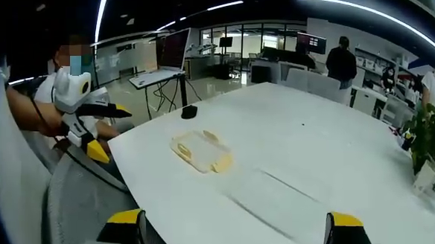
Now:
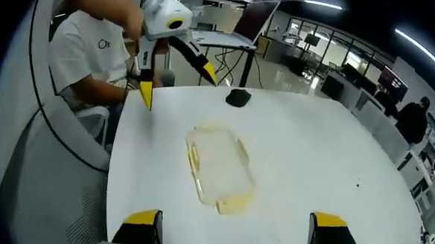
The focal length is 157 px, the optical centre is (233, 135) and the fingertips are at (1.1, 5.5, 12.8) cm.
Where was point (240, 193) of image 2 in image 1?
[223, 157]
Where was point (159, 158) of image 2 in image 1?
[159, 164]
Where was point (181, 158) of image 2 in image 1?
[173, 158]
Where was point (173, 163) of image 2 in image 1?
[169, 163]
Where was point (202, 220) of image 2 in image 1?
[208, 181]
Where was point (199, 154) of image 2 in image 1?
[187, 148]
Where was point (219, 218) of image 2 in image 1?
[218, 175]
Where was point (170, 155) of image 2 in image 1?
[165, 161]
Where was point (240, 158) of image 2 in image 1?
[209, 142]
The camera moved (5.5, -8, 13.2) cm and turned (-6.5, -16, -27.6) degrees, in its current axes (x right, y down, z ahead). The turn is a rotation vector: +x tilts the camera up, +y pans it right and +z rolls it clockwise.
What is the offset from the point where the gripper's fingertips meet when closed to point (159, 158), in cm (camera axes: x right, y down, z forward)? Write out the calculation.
Same point in image 1: (159, 164)
Lens distortion: too large to triangulate
Depth ≈ 27.4 cm
Right of the camera ≈ -14.0 cm
Down from the camera ≈ 4.3 cm
Offset = (right, down, depth) - fingertips = (-14.0, 4.3, 27.4) - (1.1, 5.5, 12.8) = (-15.1, -1.2, 14.6) cm
Would closing now pinch that exact spot? no
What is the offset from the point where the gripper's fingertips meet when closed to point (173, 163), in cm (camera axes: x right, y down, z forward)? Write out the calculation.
Same point in image 1: (169, 163)
Lens distortion: small
Without the rotation = (169, 163) rotated by (6.5, 16, 27.6) degrees = (214, 124)
Shift in x = 214 - 173 = 41 px
Pixels from centre = 214 - 233 = -19 px
Depth = (focal length × move right - pixels from centre × move ahead) / shift = (157 × 5.5 - (-19) × 13.2) / 41 = (863.5 - (-250.8)) / 41 = 1114.3 / 41 = 27.2 cm
Right of the camera ≈ -11.1 cm
Down from the camera ≈ 5.1 cm
Offset = (right, down, depth) - fingertips = (-11.1, 5.1, 27.2) - (1.1, 5.5, 12.8) = (-12.2, -0.4, 14.4) cm
Would closing now pinch that exact spot? no
